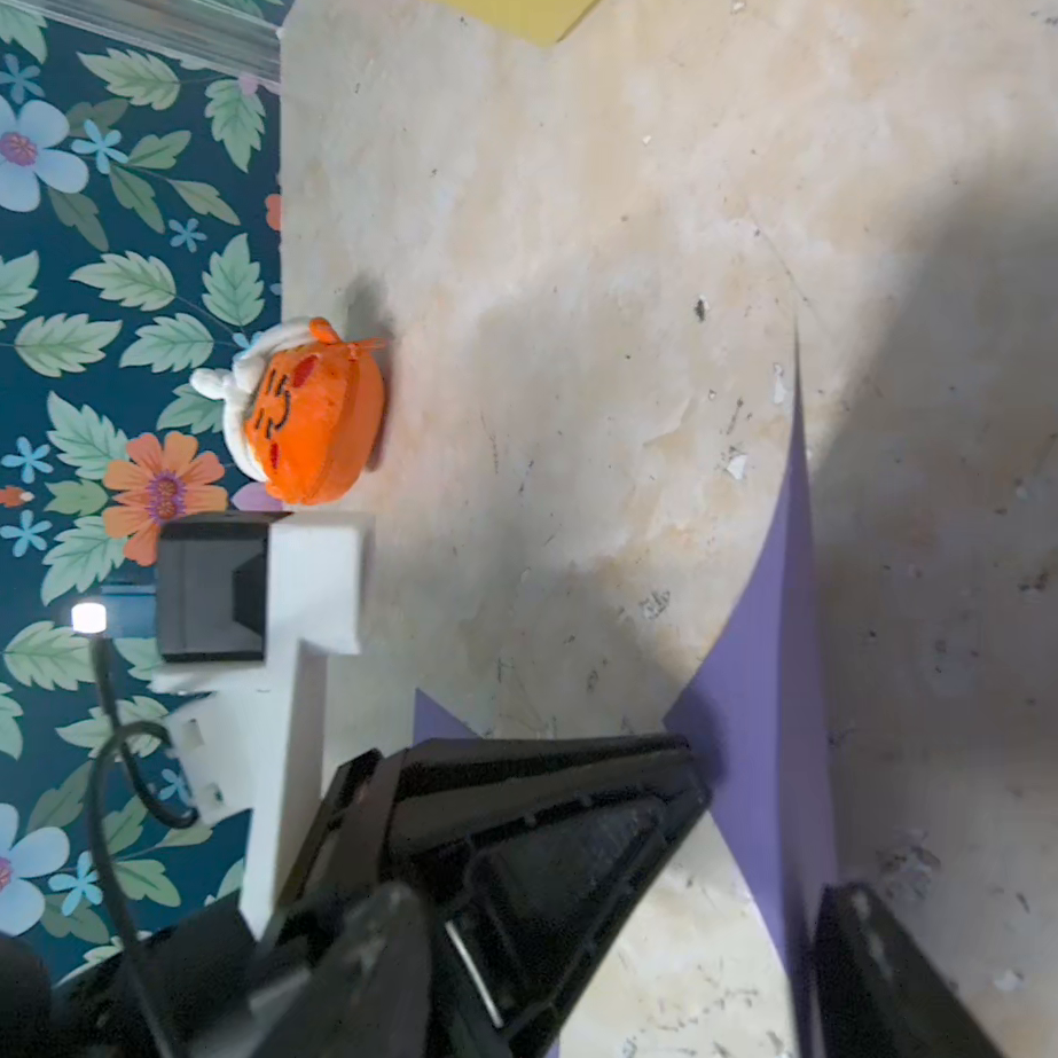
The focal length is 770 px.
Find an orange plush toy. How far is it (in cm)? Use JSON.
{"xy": [300, 393], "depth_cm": 39.8}
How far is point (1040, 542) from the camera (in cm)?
15.0
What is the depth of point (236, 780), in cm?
18.2
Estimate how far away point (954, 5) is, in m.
0.167
